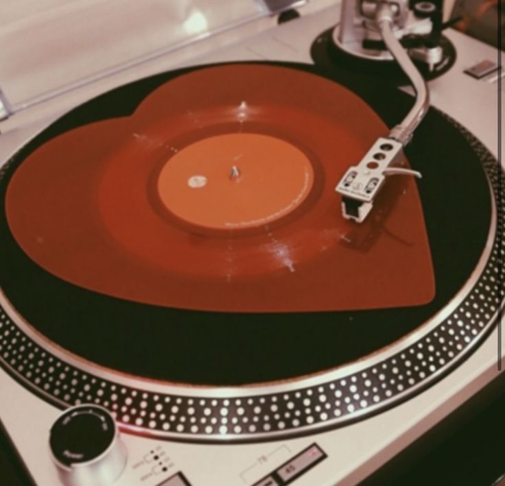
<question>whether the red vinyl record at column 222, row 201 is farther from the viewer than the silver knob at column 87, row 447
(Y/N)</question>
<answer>Y</answer>
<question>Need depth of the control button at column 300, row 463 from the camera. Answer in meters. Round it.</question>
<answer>0.51 meters</answer>
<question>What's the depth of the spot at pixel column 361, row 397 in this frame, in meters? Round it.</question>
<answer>0.52 meters</answer>
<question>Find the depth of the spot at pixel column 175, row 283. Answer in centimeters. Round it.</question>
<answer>58 centimeters</answer>
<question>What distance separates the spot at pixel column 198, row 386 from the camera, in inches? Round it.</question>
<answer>21 inches</answer>
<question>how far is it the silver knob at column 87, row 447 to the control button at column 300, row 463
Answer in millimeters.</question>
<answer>102 millimeters</answer>
